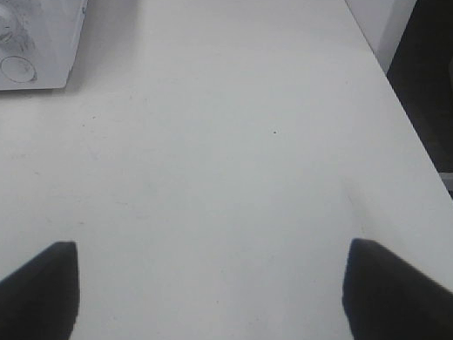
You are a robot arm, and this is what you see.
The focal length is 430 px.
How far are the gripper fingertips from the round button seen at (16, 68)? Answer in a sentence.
The gap is 44.3 centimetres.
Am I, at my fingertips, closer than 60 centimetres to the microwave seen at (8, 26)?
Yes.
